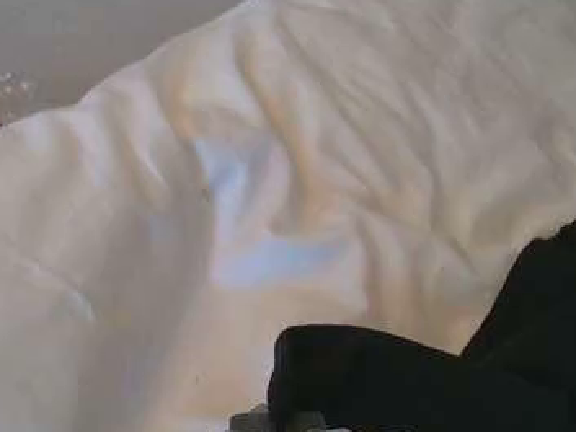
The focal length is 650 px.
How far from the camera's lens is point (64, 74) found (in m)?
0.723

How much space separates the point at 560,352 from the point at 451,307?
6.2cm

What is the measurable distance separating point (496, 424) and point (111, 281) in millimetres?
181

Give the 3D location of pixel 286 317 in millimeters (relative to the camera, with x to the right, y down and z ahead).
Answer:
(-1, 51, 322)

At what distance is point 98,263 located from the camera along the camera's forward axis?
0.280 m

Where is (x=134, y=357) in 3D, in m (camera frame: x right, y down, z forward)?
(-0.066, 0.061, 0.268)

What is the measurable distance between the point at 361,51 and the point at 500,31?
315 mm

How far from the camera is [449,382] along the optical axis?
0.956 ft

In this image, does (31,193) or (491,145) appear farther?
(491,145)

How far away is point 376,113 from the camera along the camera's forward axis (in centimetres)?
51.9

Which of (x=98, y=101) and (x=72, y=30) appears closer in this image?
(x=98, y=101)

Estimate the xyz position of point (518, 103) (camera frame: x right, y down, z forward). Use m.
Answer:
(0.224, -0.109, 0.662)

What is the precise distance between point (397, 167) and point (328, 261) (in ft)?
0.501

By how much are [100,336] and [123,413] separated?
0.033 m

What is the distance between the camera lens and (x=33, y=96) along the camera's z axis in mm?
561

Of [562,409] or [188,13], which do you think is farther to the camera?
[188,13]

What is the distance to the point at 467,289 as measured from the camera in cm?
37.8

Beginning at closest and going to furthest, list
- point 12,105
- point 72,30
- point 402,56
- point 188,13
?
point 12,105 → point 402,56 → point 72,30 → point 188,13

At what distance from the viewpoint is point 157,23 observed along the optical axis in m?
0.901

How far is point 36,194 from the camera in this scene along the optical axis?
289 mm

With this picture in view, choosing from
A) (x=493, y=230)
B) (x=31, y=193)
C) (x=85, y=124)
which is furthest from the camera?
(x=493, y=230)

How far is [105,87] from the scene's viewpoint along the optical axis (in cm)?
41.0

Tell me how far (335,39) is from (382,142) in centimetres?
15.3
